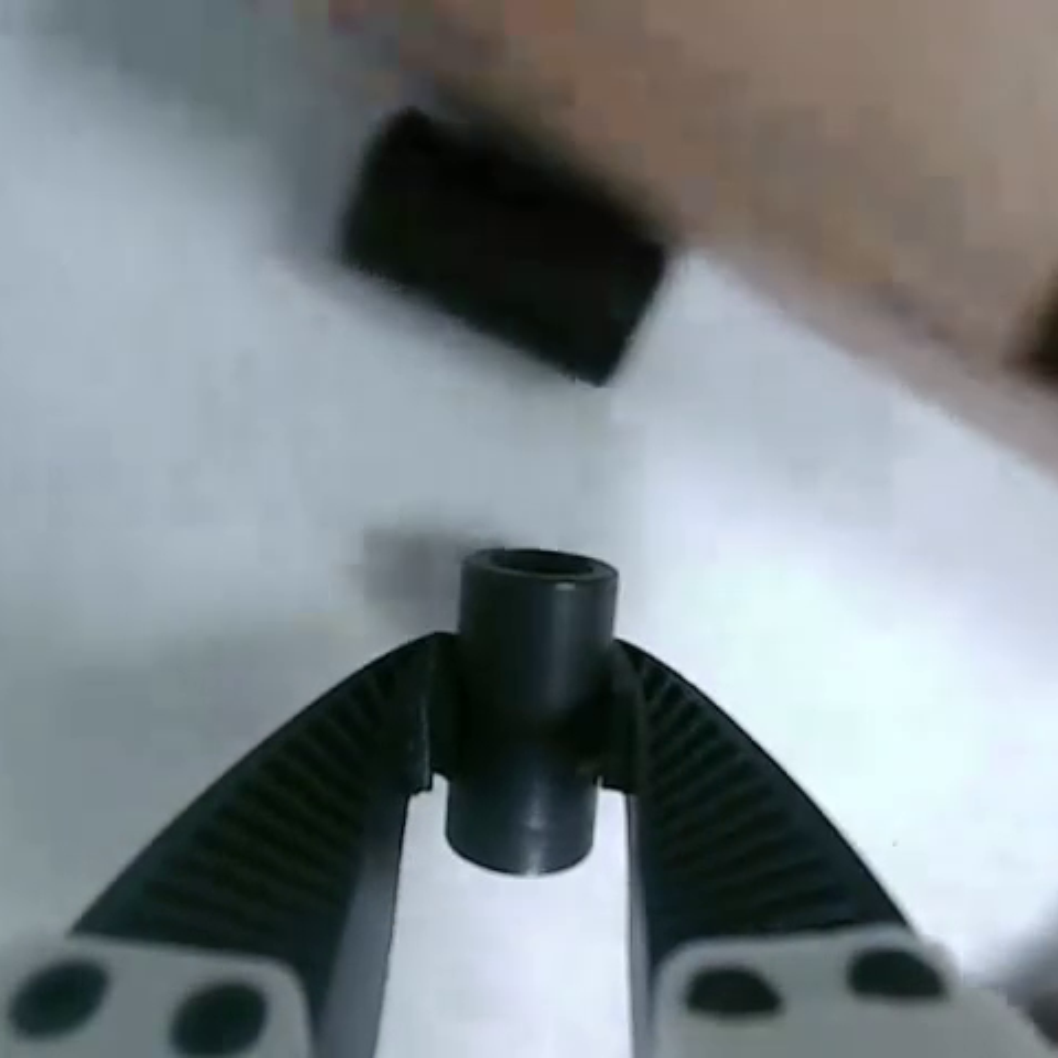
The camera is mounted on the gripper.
Measured across, the sleeve comes to 1.8 cm.
The actual length of the sleeve is close to 4.0 cm.
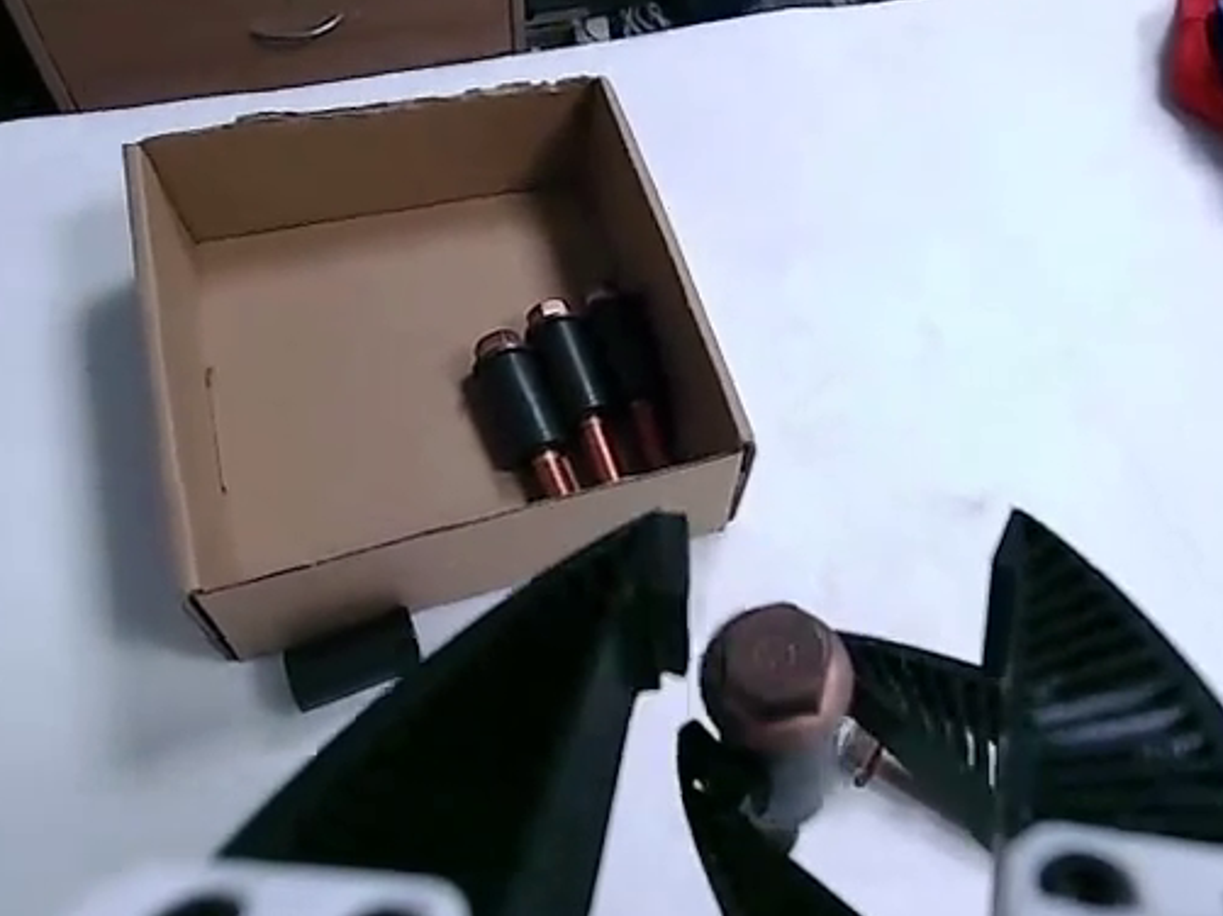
Measured across, the loose black sleeve comes to 1.7 cm.
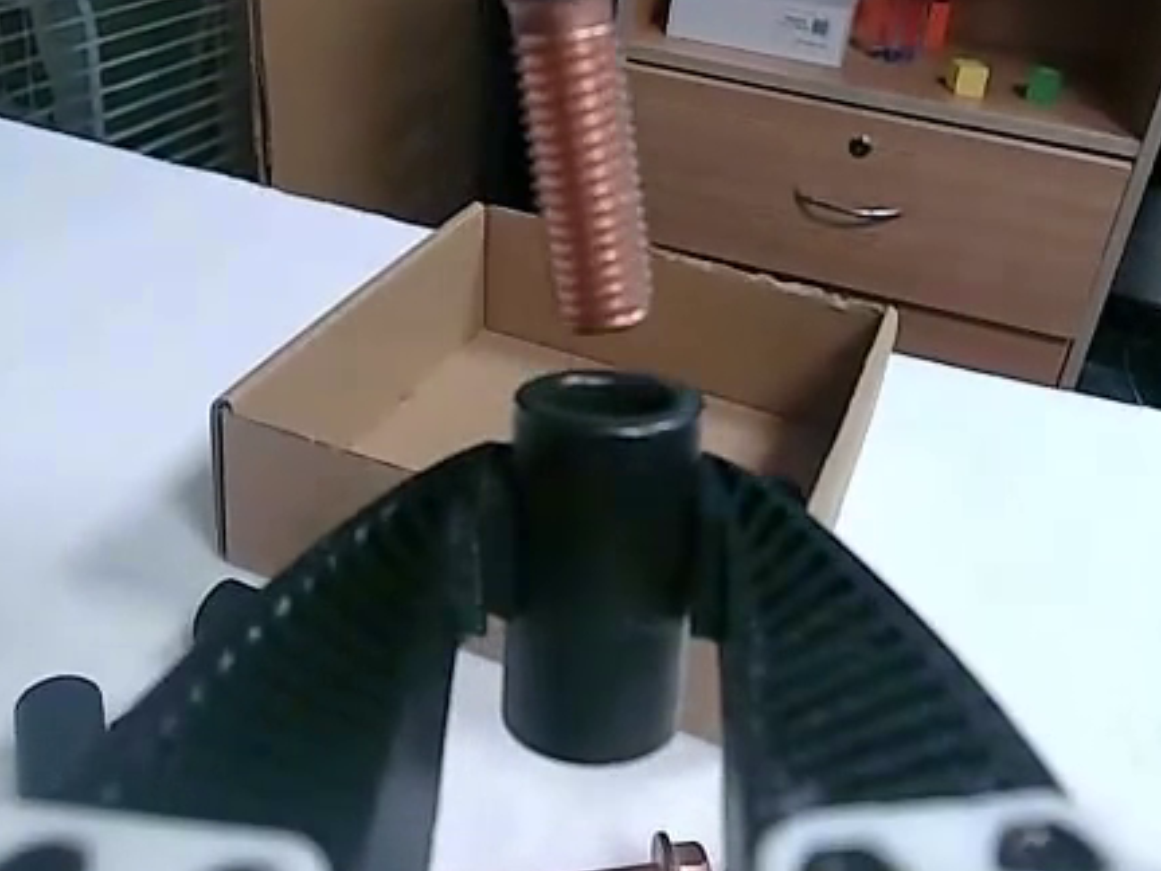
Measured across, the black sleeve comes to 1.9 cm.
